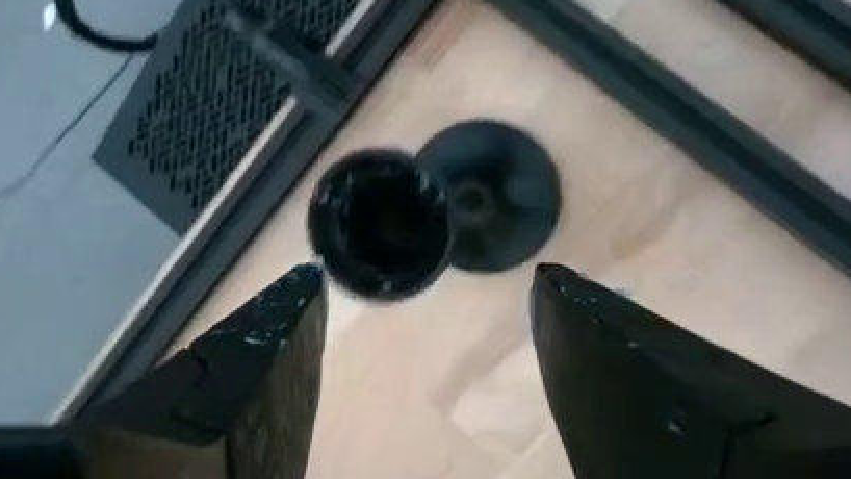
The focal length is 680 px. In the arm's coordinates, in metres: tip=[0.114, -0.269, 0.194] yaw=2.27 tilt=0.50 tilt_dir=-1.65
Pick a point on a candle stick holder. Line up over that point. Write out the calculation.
Candle stick holder: pixel (431, 213)
Spot straight below the gripper: (549, 213)
Gap right in the image ≈ -0.009 m
Gap up in the image ≈ 0.010 m
Image right, in the arm's axes = (cos(yaw), sin(yaw)) = (cos(2.27), sin(2.27)) = (-0.644, 0.765)
Image up, in the arm's axes = (-sin(yaw), cos(yaw)) = (-0.765, -0.644)
Move = gap right × image right + gap up × image up = -0.009 × (-0.644, 0.765) + 0.010 × (-0.765, -0.644) = (-0.002, -0.013) m
Goal = tip + move = (0.114, -0.269) + (-0.002, -0.013) = (0.112, -0.282) m
Distance to move = √((-0.002)² + (-0.013)²) = 0.013 m
Lined up to begin with (within 0.02 m)? 0.013 < 0.02, so yes
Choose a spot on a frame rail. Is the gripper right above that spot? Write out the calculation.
Frame rail: pixel (777, 5)
Spot straight below the gripper: (549, 213)
Gap right in the image ≈ 0.084 m
Gap up in the image ≈ 0.082 m
Image right, in the arm's axes = (cos(yaw), sin(yaw)) = (cos(2.27), sin(2.27)) = (-0.644, 0.765)
Image up, in the arm's axes = (-sin(yaw), cos(yaw)) = (-0.765, -0.644)
Move = gap right × image right + gap up × image up = 0.084 × (-0.644, 0.765) + 0.082 × (-0.765, -0.644) = (-0.117, 0.011) m
Goal = tip + move = (0.114, -0.269) + (-0.117, 0.011) = (-0.003, -0.258) m
Distance to move = √((-0.117)² + 0.011²) = 0.118 m
Lined up (within 0.02 m)? 0.118 ≥ 0.02, so no
